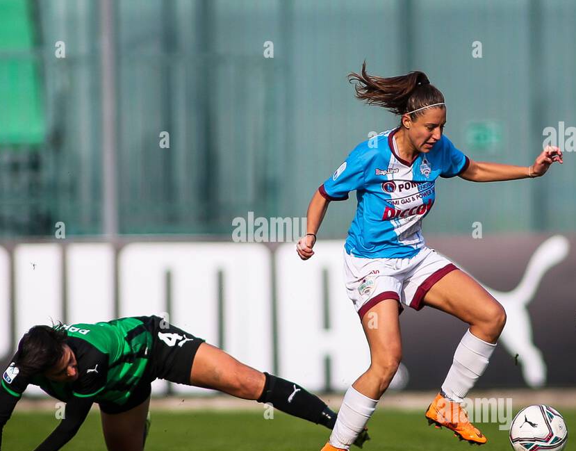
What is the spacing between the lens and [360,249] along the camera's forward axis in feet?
22.2

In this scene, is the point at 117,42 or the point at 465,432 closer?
the point at 465,432

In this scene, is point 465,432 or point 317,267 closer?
point 465,432

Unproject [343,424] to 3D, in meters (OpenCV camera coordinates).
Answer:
(0.28, 1.01, 6.43)

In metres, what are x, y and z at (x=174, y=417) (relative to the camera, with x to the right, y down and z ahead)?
(-1.03, 1.76, 11.54)

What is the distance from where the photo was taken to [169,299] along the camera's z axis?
12.7 m

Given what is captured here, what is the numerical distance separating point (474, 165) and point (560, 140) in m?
7.38

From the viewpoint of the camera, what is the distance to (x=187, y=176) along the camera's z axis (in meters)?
14.1

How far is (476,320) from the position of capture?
6.71 m

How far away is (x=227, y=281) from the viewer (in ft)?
41.7

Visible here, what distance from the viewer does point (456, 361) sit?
680 cm

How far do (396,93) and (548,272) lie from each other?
21.5 feet

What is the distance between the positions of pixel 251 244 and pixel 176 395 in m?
1.69

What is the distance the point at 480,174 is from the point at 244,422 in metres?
4.61

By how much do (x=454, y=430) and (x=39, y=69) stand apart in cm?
883

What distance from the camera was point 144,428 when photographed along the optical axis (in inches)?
275

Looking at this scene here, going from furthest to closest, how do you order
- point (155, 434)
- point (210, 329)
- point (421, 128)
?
point (210, 329) → point (155, 434) → point (421, 128)

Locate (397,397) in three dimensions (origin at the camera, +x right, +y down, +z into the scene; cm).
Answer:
(111, 173, 1278)

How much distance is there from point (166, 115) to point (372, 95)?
7.66m

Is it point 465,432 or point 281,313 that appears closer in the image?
point 465,432

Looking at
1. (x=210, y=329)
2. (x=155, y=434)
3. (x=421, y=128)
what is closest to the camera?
(x=421, y=128)

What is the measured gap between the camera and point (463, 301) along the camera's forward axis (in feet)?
21.8

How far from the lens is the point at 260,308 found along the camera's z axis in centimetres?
1267
